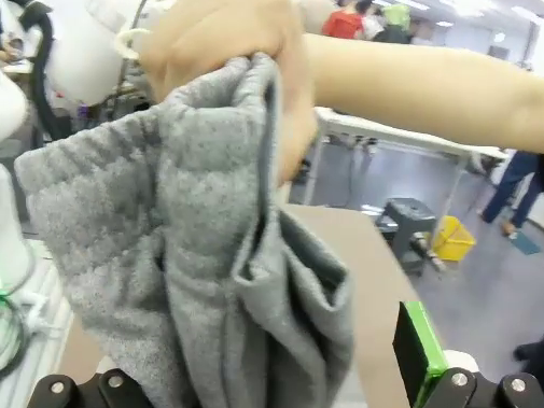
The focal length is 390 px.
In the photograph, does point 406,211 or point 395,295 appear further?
point 406,211

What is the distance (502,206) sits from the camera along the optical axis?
2.961 meters

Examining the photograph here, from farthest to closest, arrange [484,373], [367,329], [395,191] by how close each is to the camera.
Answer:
[395,191]
[484,373]
[367,329]

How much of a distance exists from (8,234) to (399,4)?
4.003 metres

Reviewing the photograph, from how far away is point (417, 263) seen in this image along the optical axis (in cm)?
224.5

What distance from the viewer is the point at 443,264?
7.937 feet

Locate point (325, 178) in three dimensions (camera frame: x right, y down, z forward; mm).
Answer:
(447, -215, 3217)

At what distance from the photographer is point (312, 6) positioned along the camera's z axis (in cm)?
371.4

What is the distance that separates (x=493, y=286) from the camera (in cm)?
227.3

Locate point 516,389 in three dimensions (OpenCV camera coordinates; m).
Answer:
(0.061, 0.047, 0.077)

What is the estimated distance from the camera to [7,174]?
25.10 inches

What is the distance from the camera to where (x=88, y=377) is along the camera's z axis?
0.423 meters

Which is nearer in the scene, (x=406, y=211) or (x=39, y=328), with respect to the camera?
(x=39, y=328)

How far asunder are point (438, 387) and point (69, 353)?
50.2 cm

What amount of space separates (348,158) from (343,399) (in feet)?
11.294

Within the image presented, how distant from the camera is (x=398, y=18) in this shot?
352.7 centimetres

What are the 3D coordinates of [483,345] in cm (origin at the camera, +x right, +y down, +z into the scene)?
(111.9, 76.0, 177.5)

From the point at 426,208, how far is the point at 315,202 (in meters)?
0.838

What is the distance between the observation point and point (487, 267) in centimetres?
248.3

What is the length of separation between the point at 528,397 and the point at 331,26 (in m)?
3.937

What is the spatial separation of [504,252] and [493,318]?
0.942m

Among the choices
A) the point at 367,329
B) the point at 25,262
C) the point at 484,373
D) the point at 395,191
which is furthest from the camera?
the point at 395,191
